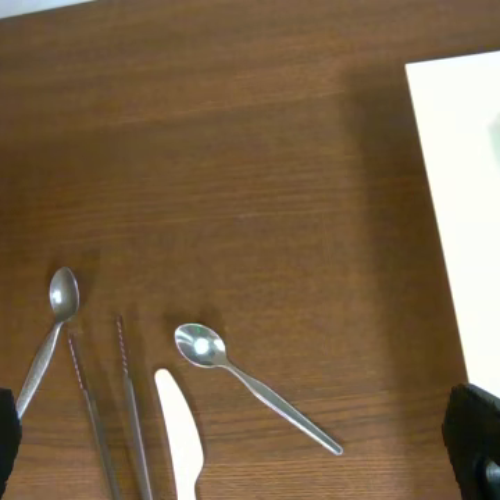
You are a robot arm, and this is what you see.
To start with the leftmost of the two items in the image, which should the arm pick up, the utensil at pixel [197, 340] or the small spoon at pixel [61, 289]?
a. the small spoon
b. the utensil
a
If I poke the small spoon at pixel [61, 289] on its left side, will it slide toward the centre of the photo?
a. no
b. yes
b
